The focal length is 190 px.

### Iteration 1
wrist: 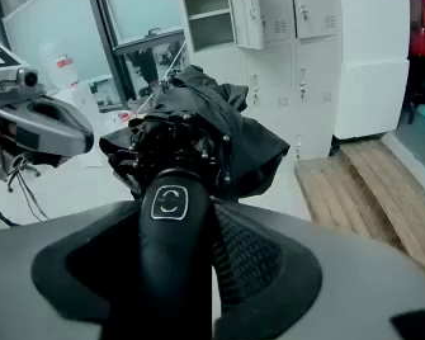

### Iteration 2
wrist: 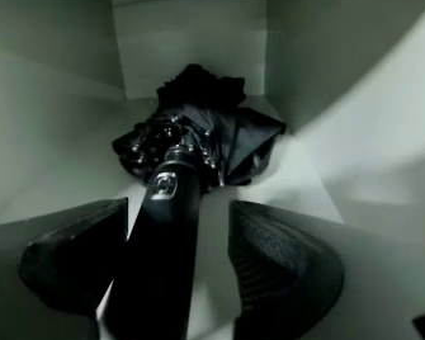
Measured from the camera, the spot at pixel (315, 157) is 18.9 cm away.
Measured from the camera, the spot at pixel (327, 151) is 16.8 cm away.
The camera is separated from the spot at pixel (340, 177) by 15.3 cm.
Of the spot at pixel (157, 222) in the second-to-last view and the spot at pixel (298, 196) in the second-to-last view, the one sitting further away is the spot at pixel (298, 196) in the second-to-last view.
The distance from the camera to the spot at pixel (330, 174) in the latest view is 16.7 cm.
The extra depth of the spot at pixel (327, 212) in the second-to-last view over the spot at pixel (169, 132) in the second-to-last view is 97.4 cm.
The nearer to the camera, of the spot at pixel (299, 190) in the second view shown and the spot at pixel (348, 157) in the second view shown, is the spot at pixel (348, 157) in the second view shown.
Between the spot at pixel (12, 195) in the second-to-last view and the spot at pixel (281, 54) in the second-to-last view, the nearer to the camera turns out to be the spot at pixel (281, 54) in the second-to-last view.
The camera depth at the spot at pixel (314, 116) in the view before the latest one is 114.4 cm.
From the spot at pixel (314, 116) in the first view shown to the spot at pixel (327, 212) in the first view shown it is 58.1 cm.
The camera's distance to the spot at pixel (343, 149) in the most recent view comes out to 14.7 cm.
